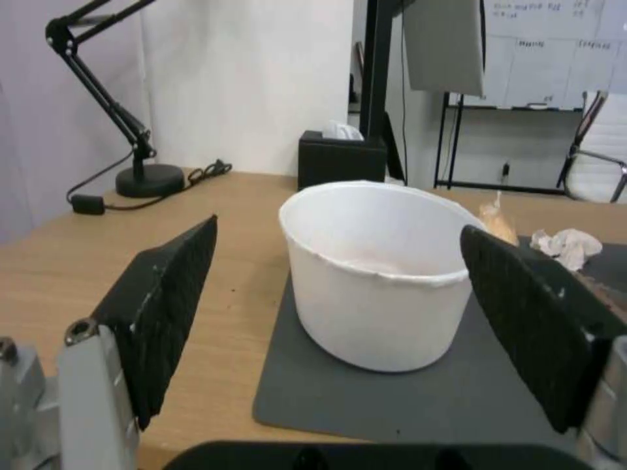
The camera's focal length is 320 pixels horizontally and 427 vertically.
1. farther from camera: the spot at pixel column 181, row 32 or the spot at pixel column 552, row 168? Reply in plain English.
The spot at pixel column 552, row 168 is farther.
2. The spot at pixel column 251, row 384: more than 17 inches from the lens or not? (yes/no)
no
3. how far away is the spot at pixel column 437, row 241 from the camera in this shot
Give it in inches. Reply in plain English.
15.7 inches or so.
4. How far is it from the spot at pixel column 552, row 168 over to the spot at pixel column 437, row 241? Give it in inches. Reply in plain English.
Close to 128.7 inches.
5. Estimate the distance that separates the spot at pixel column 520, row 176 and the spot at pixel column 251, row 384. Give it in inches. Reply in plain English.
They're about 132.1 inches apart.
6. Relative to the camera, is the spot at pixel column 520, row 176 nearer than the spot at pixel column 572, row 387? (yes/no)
no
